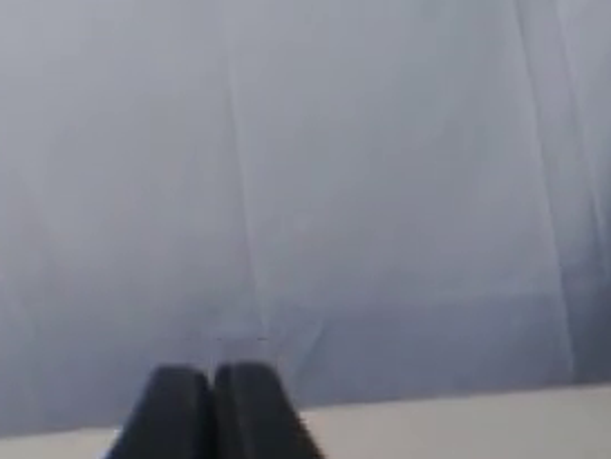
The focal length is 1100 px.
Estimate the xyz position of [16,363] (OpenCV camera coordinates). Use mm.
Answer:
(-220, 102, 837)

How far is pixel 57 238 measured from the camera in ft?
2.667

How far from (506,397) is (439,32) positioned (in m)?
0.254

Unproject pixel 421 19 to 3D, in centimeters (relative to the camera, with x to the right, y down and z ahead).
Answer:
(8.2, -14.9, 78.1)

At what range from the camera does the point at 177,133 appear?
0.795 m

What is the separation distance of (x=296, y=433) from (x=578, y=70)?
73.4 centimetres

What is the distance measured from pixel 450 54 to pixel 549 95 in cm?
7.7

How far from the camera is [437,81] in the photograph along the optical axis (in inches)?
31.26

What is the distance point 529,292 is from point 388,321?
4.15 inches

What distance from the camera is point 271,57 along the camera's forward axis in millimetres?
783

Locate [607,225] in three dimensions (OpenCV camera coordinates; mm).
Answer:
(219, -4, 828)

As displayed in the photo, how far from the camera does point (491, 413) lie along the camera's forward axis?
2.388ft

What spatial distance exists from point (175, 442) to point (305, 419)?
2.128ft

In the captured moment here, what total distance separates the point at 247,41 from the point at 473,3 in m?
0.161

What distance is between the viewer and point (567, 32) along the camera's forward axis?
0.790 metres

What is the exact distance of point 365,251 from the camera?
825 mm

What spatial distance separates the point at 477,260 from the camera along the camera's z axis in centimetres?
83.0

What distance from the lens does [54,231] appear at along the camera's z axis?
31.95 inches
